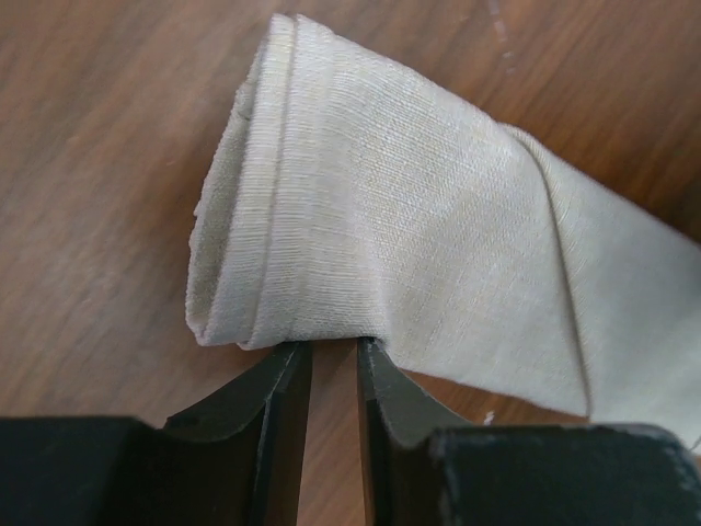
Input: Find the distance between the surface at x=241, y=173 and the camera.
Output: 11.9 centimeters
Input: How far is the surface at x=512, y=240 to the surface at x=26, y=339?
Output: 15.5 centimeters
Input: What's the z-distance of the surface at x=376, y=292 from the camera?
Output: 12.5 centimeters
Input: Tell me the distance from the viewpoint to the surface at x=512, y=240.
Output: 14.0 centimeters
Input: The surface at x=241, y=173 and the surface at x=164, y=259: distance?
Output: 4.0 centimeters
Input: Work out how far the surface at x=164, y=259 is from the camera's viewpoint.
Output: 13.3 centimeters
